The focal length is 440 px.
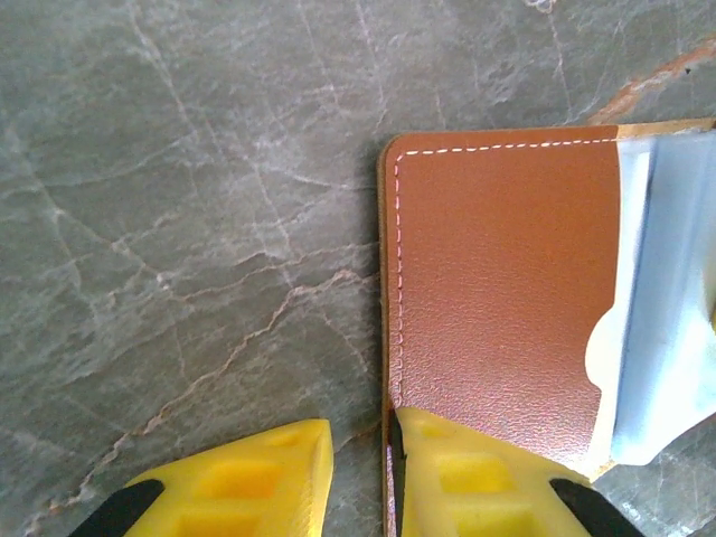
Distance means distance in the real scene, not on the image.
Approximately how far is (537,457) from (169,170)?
0.234 feet

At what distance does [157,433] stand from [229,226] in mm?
39

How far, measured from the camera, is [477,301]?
96 millimetres

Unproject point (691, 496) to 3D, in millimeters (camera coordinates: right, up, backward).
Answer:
(137, -92, -177)

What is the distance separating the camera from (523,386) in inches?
4.24

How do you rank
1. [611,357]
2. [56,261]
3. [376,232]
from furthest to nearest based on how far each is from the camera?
1. [611,357]
2. [376,232]
3. [56,261]

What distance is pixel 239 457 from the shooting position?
0.234 ft

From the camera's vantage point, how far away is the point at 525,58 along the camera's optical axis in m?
0.089

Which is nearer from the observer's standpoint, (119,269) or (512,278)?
(119,269)

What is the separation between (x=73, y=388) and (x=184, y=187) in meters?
0.036

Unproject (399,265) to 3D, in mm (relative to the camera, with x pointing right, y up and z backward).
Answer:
(9, 1, -86)

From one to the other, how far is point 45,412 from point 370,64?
0.255 feet

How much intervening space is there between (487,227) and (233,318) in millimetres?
54

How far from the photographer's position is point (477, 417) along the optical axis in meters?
0.104

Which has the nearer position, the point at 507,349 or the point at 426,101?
the point at 426,101

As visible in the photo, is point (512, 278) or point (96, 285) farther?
point (512, 278)

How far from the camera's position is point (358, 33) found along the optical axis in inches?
2.89

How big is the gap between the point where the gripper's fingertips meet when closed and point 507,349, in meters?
0.040

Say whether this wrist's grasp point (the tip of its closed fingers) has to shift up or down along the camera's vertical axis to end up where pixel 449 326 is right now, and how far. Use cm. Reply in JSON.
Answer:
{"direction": "up", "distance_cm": 2.3}

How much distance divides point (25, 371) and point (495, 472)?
0.073m

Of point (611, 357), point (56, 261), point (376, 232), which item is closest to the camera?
point (56, 261)

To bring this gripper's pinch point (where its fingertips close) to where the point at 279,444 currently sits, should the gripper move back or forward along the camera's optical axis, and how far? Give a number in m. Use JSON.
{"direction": "back", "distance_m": 0.018}

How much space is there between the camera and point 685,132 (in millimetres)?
111

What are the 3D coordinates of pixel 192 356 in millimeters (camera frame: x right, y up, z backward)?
(-28, -15, -76)

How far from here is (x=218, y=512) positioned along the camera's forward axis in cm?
5.9

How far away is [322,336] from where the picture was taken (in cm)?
8.6

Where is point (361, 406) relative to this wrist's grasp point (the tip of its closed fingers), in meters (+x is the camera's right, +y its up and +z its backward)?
(0.001, 0.005, -0.001)
